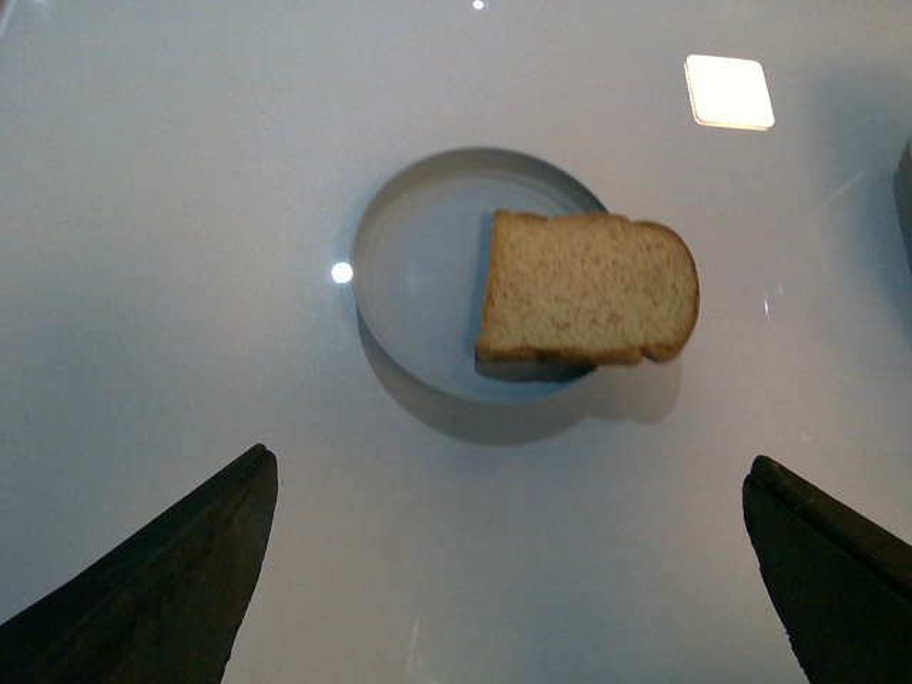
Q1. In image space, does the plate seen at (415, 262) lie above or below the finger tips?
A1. above

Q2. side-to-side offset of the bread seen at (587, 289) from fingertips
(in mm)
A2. right 79

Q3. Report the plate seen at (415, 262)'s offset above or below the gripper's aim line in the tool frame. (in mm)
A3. down 78

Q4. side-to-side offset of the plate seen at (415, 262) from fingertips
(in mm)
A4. left 36

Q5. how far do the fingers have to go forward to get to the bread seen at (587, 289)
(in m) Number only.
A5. 0.266

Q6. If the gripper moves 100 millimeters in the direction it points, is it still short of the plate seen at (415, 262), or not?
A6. yes

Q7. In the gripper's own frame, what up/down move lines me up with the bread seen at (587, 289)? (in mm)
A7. down 83

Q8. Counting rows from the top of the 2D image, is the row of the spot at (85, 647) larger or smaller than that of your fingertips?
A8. larger

